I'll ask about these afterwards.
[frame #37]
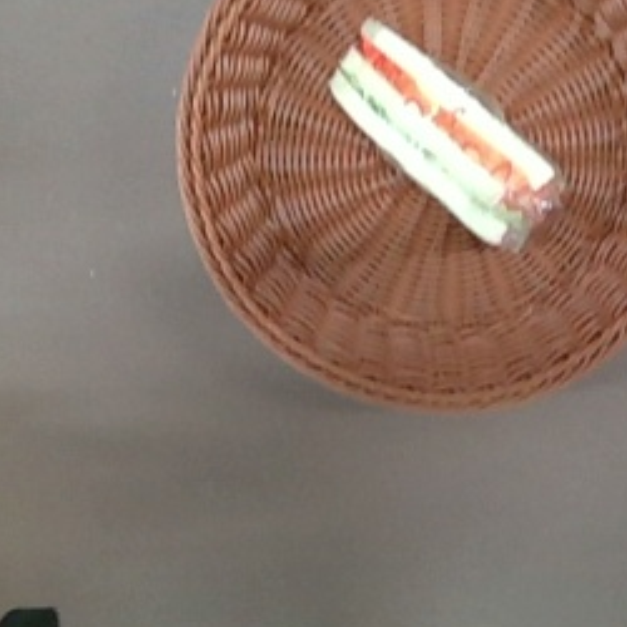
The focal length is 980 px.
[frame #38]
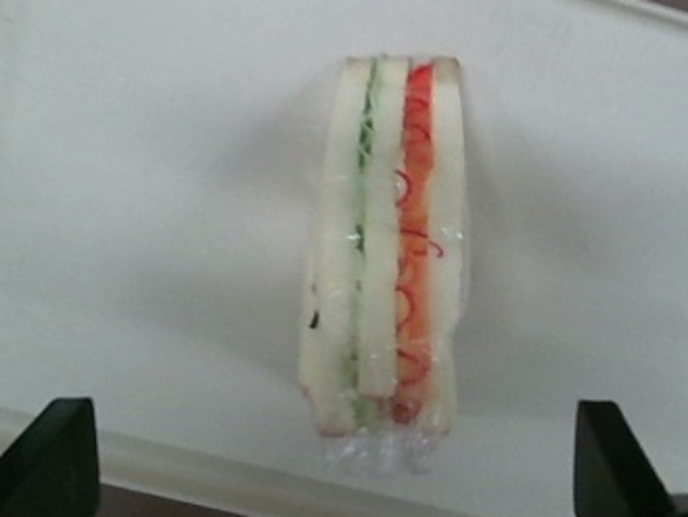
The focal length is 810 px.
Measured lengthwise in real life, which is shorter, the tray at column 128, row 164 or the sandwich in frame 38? The sandwich
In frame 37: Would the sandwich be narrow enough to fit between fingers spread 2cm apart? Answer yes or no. No
